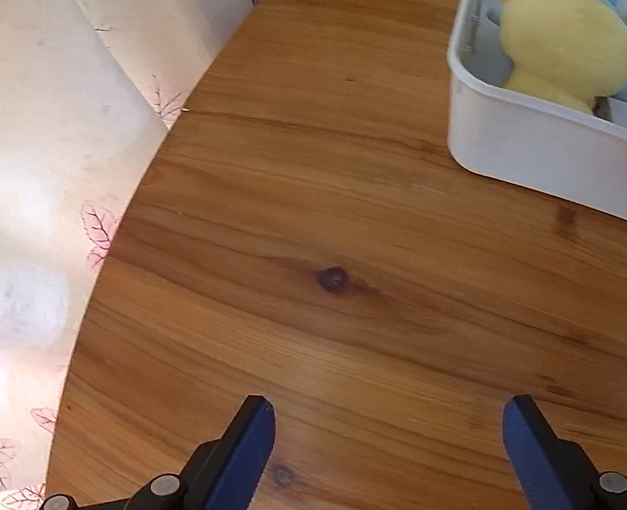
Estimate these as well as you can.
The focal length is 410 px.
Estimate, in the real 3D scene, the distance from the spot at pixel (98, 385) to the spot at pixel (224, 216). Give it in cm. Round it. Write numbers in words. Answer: fourteen centimetres
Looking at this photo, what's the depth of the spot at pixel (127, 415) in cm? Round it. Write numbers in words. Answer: twenty-three centimetres
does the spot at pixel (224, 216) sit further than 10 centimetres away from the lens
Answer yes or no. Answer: yes
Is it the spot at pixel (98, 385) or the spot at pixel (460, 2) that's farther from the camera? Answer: the spot at pixel (460, 2)
